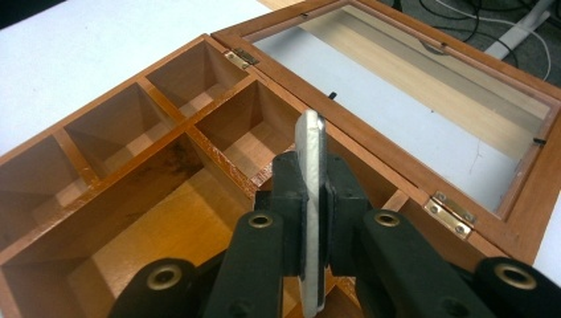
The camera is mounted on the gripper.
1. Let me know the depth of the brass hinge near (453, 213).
Approximately 15.4 centimetres
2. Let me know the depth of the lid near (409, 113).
Approximately 24.6 centimetres
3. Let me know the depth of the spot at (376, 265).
Approximately 6.2 centimetres
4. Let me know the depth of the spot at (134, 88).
Approximately 21.0 centimetres
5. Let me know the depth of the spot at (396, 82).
Approximately 26.4 centimetres
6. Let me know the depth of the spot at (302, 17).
Approximately 27.9 centimetres
